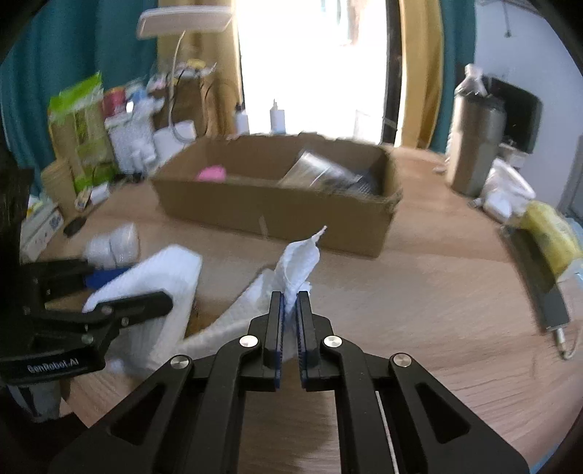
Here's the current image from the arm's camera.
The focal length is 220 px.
[INFO] depth at the point at (173,132) (inches): 15
[INFO] closer to viewer the point at (312,375) vs the point at (321,204): point at (312,375)
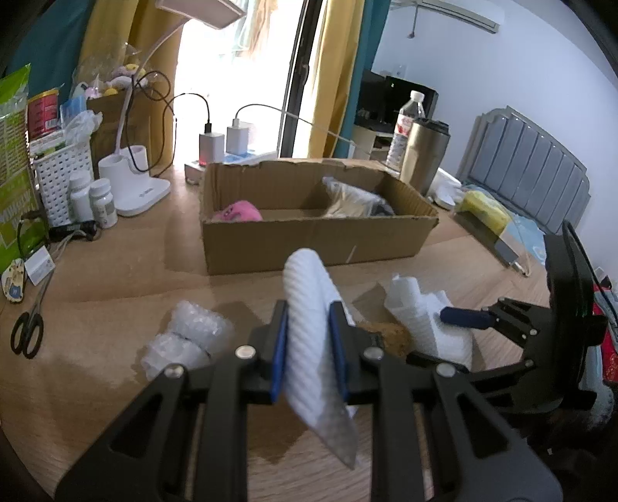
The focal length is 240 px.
[INFO] depth at the point at (442,287) (inches): 10
[INFO] closer to viewer the point at (304,143) vs the point at (248,195): point at (248,195)
